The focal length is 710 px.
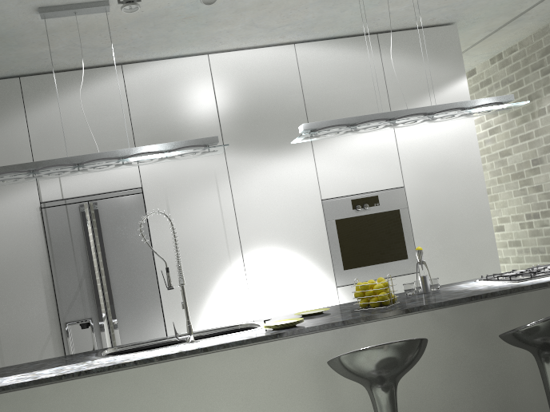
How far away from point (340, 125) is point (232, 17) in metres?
1.19

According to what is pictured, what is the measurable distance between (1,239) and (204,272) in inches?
59.7

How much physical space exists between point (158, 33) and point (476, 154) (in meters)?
2.78

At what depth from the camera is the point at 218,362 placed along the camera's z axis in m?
3.45

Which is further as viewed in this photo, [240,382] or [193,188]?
[193,188]

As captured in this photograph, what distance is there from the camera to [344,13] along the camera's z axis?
17.3 feet

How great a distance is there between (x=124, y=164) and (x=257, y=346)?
1.39m

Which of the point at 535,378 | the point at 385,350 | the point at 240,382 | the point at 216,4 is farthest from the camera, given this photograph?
the point at 216,4

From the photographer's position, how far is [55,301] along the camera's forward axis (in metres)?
5.12

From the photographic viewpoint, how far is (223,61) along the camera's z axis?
5573 mm

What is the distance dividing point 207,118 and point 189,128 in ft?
0.53

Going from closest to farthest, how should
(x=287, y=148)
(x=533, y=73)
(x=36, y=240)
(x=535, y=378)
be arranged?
(x=535, y=378) → (x=36, y=240) → (x=287, y=148) → (x=533, y=73)

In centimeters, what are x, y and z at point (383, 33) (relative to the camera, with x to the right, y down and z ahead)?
(88, -142, 595)

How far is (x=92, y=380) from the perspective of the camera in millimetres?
3316

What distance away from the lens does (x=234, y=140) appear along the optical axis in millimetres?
5530

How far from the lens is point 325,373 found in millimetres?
3566

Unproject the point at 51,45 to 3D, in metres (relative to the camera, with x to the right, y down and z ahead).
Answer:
(-1.50, -1.08, 4.75)

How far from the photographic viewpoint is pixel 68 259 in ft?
16.8

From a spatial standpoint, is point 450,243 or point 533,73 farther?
point 533,73

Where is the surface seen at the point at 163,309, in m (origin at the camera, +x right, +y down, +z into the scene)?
(-0.84, 0.78, 5.28)

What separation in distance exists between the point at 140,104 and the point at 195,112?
1.39ft

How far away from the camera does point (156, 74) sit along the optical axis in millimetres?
5450

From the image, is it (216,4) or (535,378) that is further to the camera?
(216,4)
